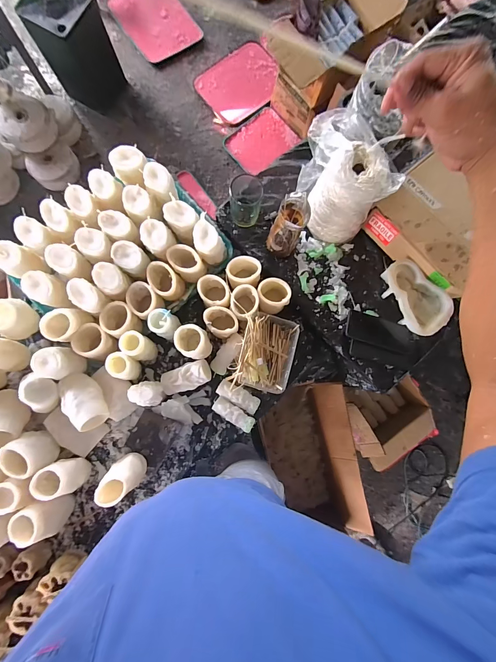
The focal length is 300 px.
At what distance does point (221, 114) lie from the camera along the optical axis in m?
1.56

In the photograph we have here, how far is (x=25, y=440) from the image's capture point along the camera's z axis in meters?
0.62

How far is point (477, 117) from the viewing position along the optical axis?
0.27 meters

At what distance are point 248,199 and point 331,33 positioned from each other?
1.10 metres

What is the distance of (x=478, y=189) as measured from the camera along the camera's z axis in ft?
0.99

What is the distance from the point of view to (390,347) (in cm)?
69.8

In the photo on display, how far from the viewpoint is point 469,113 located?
275 mm

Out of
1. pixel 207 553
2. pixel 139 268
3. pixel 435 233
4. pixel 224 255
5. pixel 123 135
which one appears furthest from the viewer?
pixel 123 135

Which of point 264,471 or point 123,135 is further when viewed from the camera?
point 123,135

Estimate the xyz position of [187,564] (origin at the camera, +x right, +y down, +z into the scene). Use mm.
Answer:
(-51, 198, 243)

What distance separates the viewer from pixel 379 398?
132.3 cm

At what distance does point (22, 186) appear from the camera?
1.50 meters

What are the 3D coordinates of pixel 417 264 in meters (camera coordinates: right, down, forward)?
(0.396, -0.150, 0.692)

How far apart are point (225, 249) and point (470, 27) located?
89.8 centimetres

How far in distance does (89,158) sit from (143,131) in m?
0.29

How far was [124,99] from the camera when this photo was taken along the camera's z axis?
1.60 meters

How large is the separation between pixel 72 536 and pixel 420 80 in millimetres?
949

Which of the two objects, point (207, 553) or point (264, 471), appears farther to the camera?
point (264, 471)

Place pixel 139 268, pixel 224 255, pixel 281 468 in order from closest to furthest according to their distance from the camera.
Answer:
pixel 139 268 < pixel 224 255 < pixel 281 468

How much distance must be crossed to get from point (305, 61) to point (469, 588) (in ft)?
5.26

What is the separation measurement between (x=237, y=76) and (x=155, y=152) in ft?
1.83

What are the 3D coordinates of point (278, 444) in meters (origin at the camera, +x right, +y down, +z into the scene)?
(0.103, 0.377, 0.957)
